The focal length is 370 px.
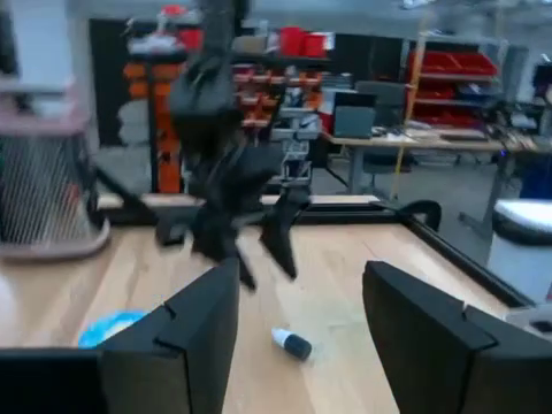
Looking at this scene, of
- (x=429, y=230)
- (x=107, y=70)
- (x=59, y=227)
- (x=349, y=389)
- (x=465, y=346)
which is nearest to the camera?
(x=465, y=346)

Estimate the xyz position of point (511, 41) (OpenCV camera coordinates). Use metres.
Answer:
(2.573, -1.807, 4.168)

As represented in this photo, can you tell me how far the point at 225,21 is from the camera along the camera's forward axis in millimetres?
453

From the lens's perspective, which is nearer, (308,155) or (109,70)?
(308,155)

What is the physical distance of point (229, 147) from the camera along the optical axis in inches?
15.52

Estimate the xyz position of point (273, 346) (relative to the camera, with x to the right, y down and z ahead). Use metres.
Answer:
(-0.003, 0.148, 0.395)

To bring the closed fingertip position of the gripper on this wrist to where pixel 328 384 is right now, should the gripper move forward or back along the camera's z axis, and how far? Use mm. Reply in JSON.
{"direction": "forward", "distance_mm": 242}

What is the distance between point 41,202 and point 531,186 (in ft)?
9.694

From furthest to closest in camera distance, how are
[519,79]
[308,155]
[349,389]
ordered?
1. [519,79]
2. [308,155]
3. [349,389]

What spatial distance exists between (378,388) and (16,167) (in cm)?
52.3

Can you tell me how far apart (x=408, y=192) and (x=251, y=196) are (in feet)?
10.933

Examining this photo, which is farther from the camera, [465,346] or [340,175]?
[340,175]

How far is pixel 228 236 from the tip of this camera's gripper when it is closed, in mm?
262

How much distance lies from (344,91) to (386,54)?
228.0 centimetres

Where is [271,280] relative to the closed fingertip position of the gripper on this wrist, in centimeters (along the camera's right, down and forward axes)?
(-1.3, 8.3, 41.7)

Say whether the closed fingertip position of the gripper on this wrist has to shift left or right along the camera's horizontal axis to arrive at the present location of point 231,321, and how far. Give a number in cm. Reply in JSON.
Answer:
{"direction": "left", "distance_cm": 1.8}

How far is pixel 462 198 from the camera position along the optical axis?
3.418 meters

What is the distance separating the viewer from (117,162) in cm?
347.5

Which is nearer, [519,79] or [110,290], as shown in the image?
[110,290]

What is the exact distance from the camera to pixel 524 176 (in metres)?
2.646

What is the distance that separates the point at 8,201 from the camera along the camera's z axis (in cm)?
50.9

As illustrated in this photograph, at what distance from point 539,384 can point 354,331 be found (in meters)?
0.404

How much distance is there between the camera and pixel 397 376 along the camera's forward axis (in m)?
0.086

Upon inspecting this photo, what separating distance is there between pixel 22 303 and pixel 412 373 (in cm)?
50.0

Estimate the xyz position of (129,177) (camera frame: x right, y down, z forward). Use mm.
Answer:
(-1180, -235, 2979)

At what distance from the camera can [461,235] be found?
2656 millimetres

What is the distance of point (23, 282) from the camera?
0.480 m
